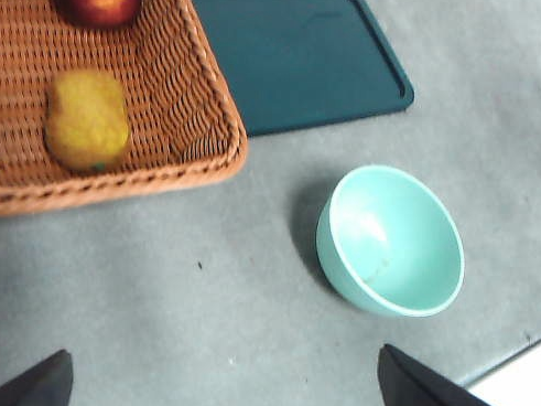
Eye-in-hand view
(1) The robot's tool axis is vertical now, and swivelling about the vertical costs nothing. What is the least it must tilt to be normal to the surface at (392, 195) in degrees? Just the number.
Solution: 79
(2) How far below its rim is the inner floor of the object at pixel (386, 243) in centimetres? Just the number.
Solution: 5.4
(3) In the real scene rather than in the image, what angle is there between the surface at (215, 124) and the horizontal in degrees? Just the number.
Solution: 66
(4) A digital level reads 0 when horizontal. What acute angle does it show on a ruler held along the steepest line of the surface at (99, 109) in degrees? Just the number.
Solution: 3
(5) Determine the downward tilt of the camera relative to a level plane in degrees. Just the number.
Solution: 51
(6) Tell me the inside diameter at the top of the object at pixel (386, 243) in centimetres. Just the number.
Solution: 11.4
